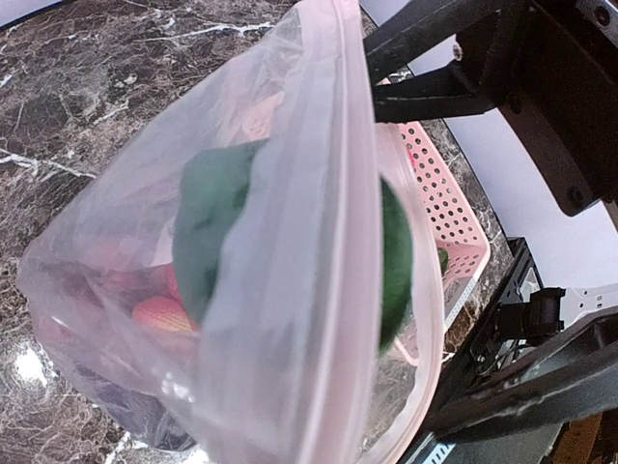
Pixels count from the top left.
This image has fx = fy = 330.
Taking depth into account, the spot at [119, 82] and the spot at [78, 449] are 38.2 cm apart.
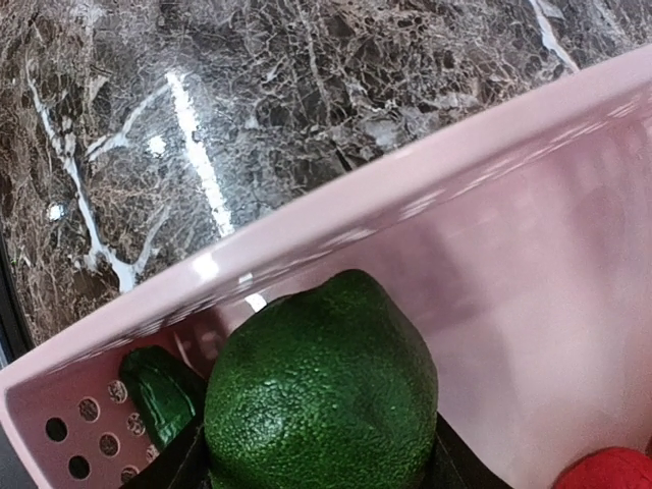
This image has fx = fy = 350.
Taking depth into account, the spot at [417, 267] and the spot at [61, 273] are 18.6 cm apart.
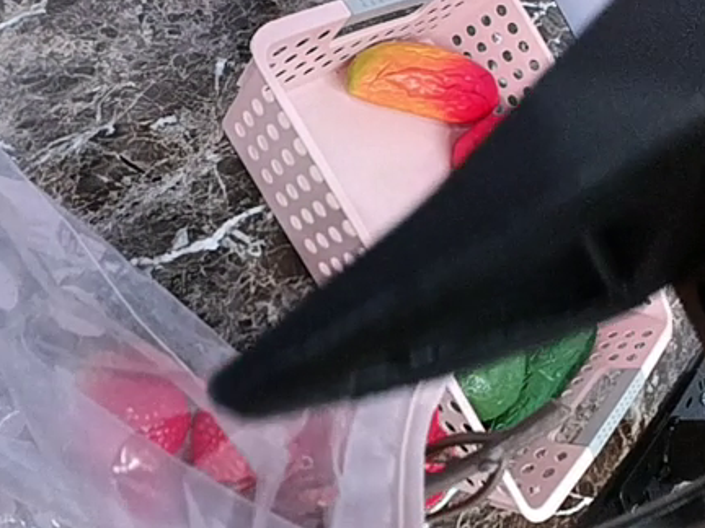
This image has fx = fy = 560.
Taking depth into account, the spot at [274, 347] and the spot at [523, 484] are 29.0 cm apart.
